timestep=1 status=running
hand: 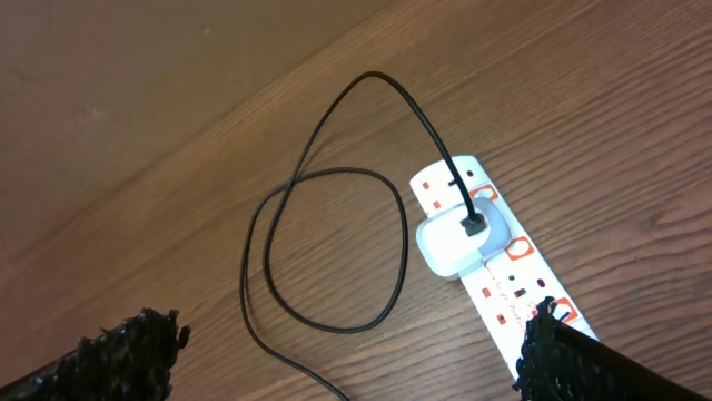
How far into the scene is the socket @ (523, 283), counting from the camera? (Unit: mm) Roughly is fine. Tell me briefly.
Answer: 281 mm, roughly.
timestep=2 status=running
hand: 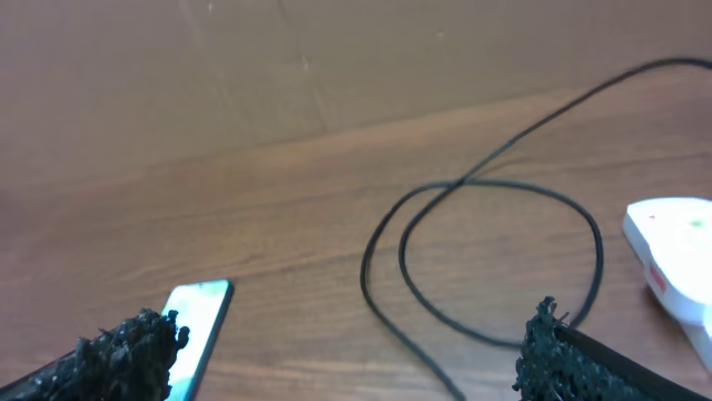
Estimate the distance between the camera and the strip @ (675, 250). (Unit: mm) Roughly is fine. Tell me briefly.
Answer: Around 224 mm.
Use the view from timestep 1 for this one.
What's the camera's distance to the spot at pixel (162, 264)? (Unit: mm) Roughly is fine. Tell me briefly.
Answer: Looks like 489 mm.
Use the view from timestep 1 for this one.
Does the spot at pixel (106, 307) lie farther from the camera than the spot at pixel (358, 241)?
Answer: yes
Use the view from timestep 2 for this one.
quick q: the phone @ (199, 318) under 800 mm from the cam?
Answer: yes
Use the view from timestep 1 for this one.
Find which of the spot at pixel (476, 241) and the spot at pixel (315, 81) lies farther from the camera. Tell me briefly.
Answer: The spot at pixel (315, 81).
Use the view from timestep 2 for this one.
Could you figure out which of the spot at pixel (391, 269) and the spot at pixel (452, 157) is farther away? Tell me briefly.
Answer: The spot at pixel (452, 157), by depth.
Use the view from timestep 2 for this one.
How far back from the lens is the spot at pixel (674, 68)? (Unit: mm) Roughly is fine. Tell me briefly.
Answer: Somewhere near 455 mm.
